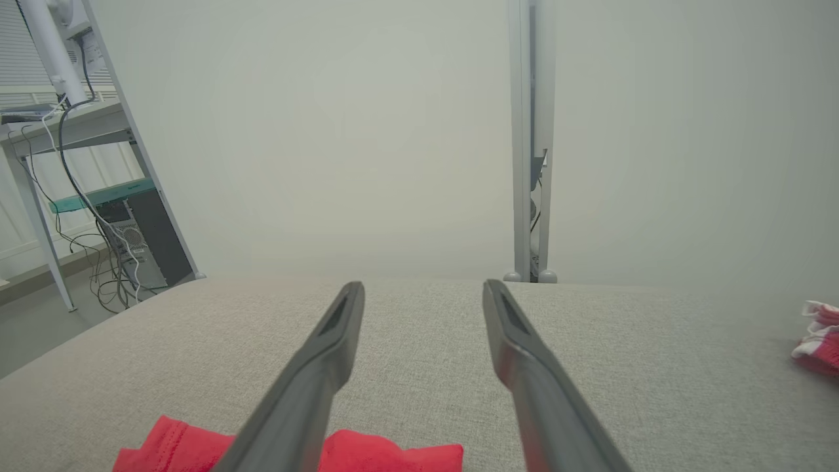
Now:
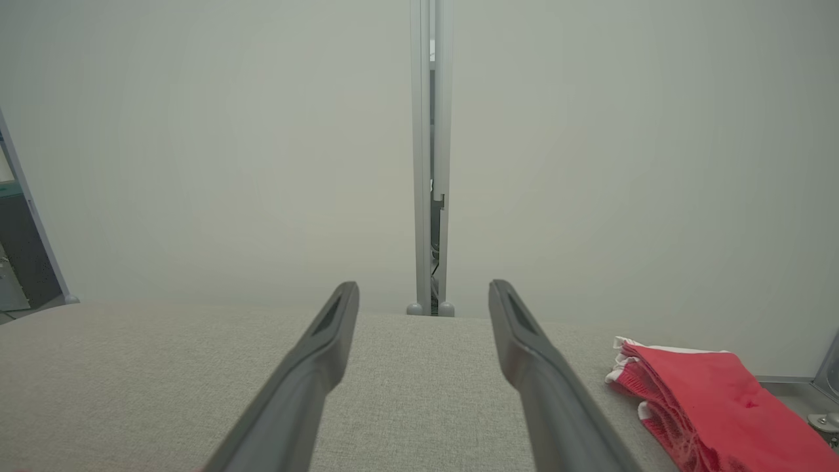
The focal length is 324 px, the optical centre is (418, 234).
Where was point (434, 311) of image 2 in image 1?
[533, 278]
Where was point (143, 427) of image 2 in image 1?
hidden
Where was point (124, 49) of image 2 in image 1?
[221, 41]
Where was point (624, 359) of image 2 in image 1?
[822, 328]
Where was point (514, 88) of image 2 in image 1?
[630, 16]
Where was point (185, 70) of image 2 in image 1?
[276, 53]
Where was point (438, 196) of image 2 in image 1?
[539, 153]
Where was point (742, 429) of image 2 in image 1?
out of view
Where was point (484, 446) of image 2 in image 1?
[653, 427]
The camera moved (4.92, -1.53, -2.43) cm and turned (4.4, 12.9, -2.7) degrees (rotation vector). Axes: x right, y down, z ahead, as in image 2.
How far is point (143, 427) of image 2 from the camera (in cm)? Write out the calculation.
Match in image 1: hidden, so can't triangulate
Depth by eye: about 27.3 cm
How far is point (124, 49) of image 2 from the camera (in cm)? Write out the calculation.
Match in image 1: (221, 41)
Lens distortion: too large to triangulate
Depth by eye: about 67.5 cm
